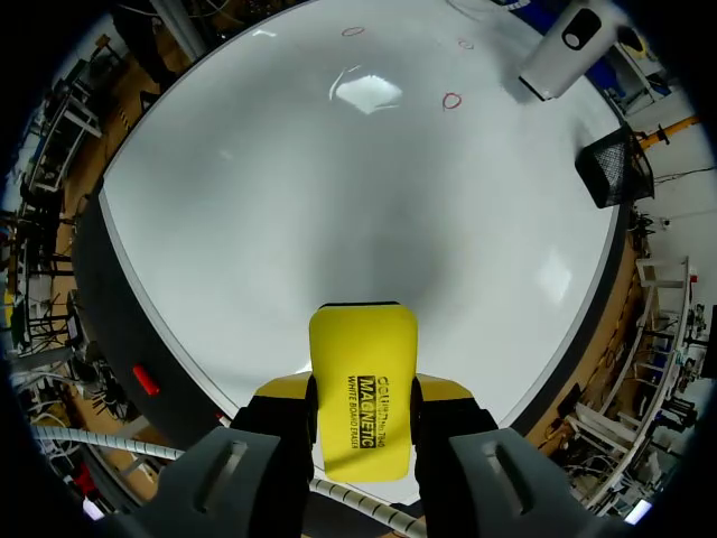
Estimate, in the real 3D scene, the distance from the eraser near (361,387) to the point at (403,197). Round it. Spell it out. Fourteen centimetres.
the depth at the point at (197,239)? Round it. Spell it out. Sixteen centimetres.
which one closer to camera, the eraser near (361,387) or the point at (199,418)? The eraser near (361,387).
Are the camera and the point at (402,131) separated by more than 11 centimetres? Yes.
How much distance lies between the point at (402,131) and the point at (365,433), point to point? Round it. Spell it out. Twenty-one centimetres.
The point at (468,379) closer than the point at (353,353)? No.
